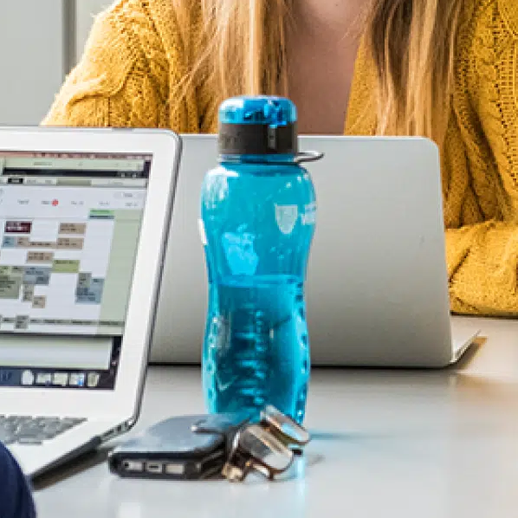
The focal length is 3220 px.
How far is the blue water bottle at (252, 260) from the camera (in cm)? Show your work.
Edge pixels: (258, 95), (258, 414)
Real size ≈ 23.8 cm
Apparent size = 414 - 95 = 319 px
Distance = focal length × real size / apparent size = 3220 × 23.8 / 319 = 240.2 cm
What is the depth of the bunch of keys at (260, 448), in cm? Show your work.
Edge pixels: (228, 442), (308, 442)
Real size ≈ 5.7 cm
Apparent size = 308 - 228 = 80 px
Distance = focal length × real size / apparent size = 3220 × 5.7 / 80 = 229.4 cm
